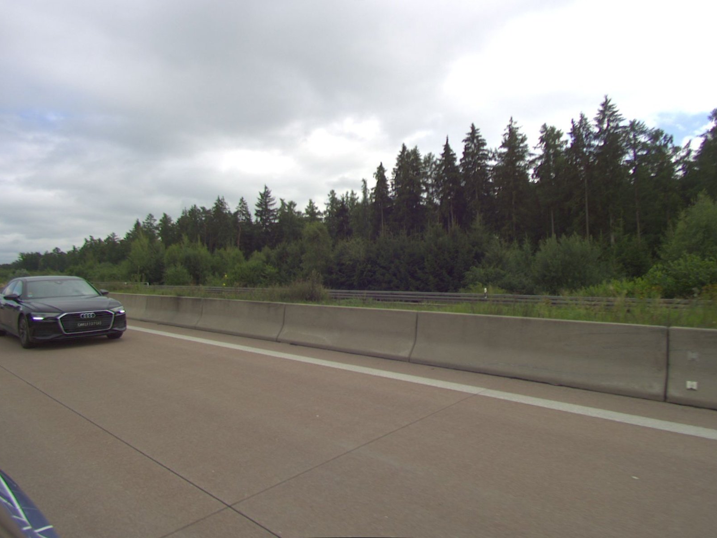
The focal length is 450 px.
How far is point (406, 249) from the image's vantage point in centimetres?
5223

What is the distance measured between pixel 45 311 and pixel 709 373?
14.1 meters

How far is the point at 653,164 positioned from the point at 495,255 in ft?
139

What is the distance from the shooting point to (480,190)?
76939 millimetres

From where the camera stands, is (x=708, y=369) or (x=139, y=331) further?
(x=139, y=331)

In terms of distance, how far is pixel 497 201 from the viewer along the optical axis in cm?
7538

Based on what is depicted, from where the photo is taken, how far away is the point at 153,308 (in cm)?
1399

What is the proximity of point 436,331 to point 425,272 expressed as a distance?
41494 millimetres

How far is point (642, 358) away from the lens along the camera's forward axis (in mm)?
5260

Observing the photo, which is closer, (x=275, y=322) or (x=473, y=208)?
(x=275, y=322)

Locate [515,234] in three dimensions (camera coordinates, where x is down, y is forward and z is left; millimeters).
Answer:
(-5621, 73907, -26012)

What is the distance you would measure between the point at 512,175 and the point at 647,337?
245ft

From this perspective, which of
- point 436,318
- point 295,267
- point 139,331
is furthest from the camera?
point 295,267

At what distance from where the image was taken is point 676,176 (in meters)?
73.6

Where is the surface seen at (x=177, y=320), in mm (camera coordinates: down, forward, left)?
(1421, 12730, 5137)

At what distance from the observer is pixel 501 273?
4195cm

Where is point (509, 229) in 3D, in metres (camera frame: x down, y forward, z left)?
(-6.31, 74.05, -25.08)

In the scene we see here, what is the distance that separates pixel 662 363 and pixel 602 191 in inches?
2744

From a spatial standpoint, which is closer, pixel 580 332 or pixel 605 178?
pixel 580 332

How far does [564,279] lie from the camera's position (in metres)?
37.7

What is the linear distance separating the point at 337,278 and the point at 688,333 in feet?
166

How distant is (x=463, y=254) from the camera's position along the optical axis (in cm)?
4539

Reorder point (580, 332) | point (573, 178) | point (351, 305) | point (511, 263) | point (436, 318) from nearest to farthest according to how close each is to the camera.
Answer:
point (580, 332) → point (436, 318) → point (351, 305) → point (511, 263) → point (573, 178)
